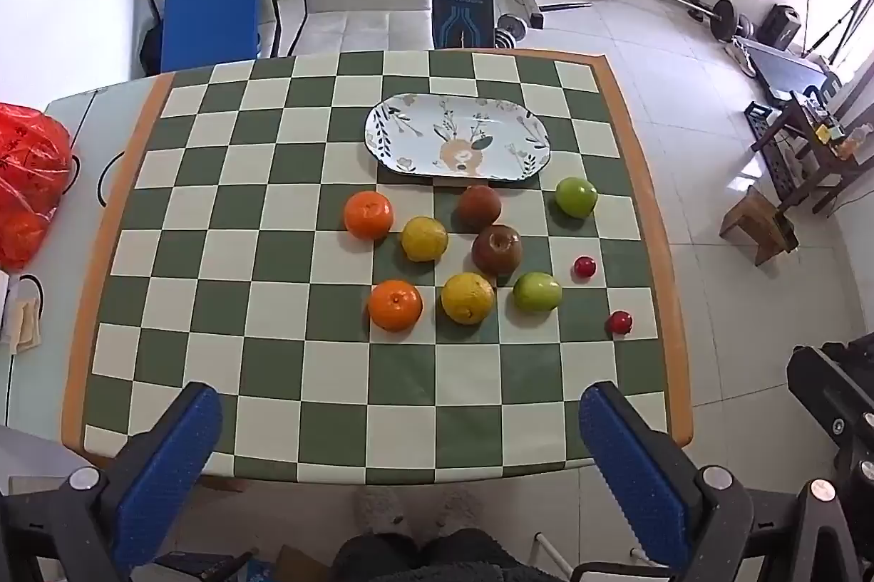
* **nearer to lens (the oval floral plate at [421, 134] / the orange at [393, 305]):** The orange.
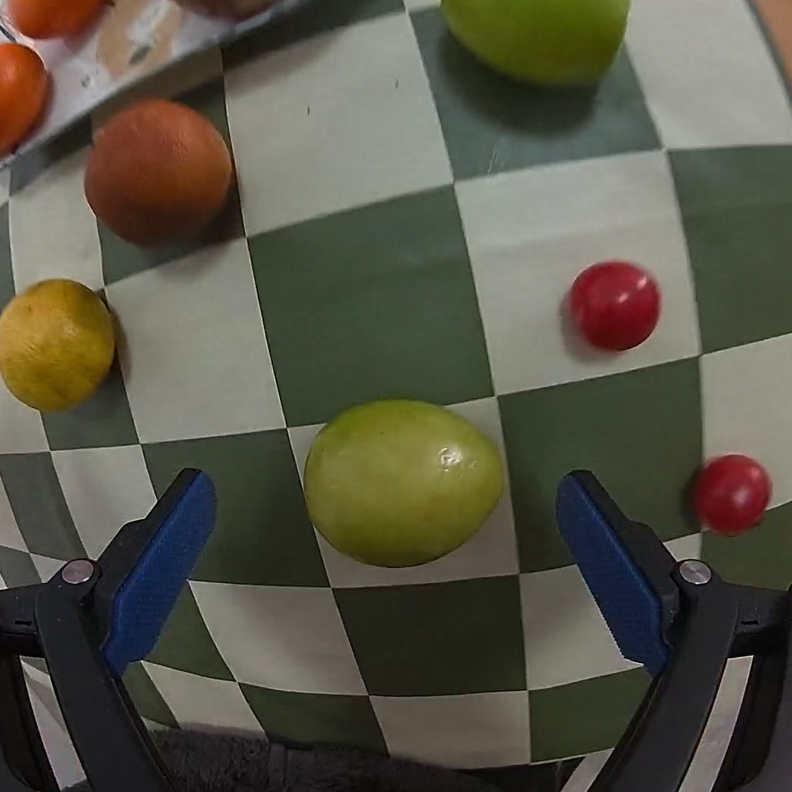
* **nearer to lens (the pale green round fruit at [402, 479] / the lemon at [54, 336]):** The pale green round fruit.
